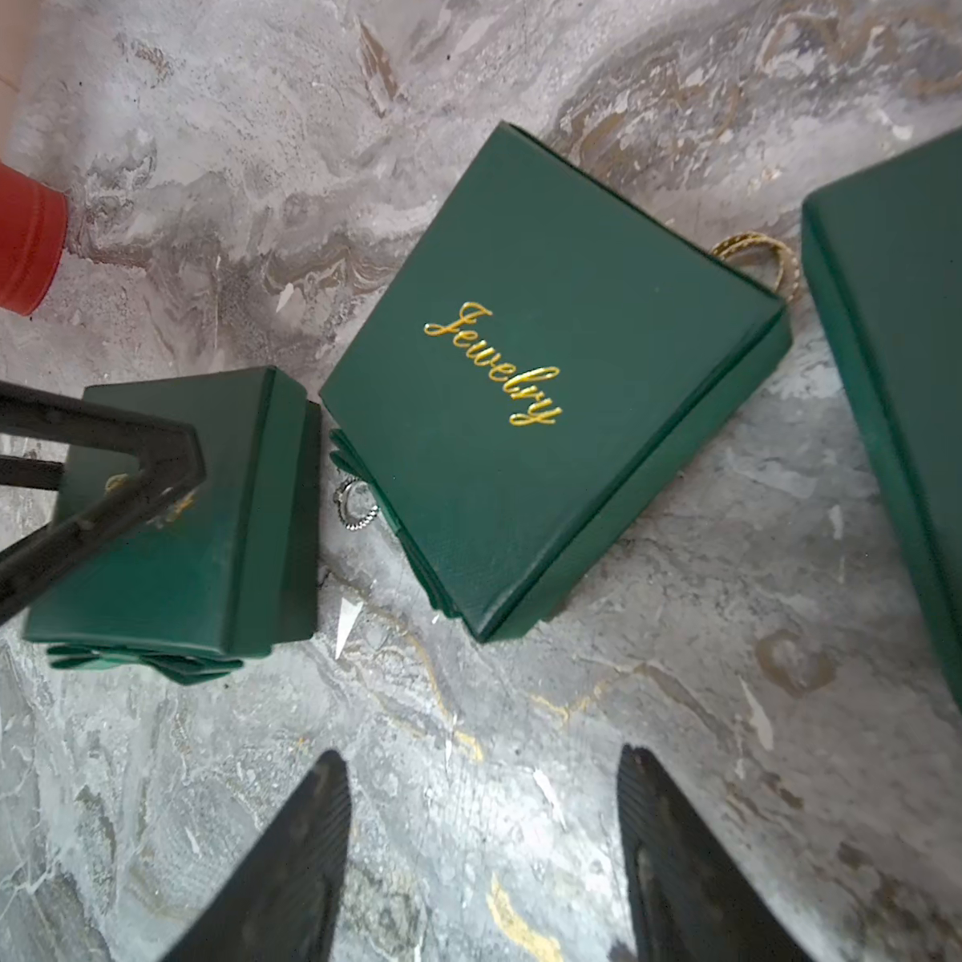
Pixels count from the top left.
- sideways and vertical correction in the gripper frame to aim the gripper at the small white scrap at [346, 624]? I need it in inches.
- It's 2.0 in to the left and 1.5 in down in the gripper's frame.
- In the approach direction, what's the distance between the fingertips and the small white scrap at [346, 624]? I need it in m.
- 0.081 m forward.
